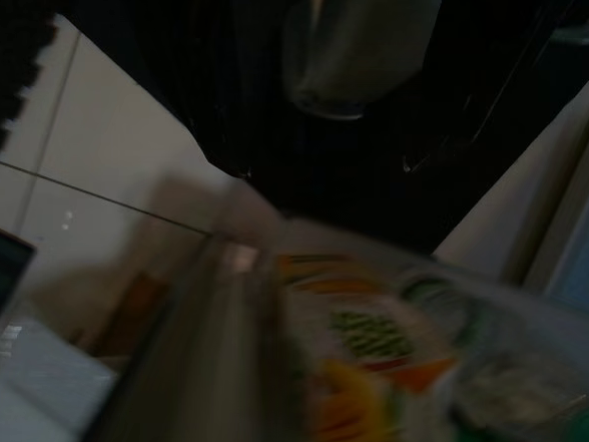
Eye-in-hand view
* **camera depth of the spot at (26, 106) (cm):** 57.3
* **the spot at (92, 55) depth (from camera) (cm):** 57.8
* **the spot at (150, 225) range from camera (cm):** 61.8
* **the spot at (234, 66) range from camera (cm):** 7.9
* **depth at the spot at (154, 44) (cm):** 7.0
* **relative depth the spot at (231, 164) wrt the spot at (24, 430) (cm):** -16.7
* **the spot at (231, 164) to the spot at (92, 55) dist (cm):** 59.2
